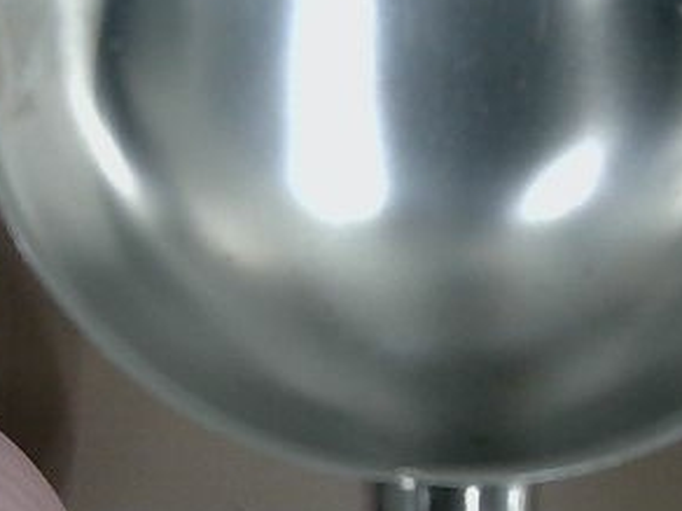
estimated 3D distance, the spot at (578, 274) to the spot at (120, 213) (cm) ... 5
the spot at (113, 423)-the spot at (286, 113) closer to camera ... spot at (286, 113)
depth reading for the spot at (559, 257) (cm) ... 11
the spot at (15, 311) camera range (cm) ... 34
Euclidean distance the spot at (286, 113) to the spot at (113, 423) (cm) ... 26
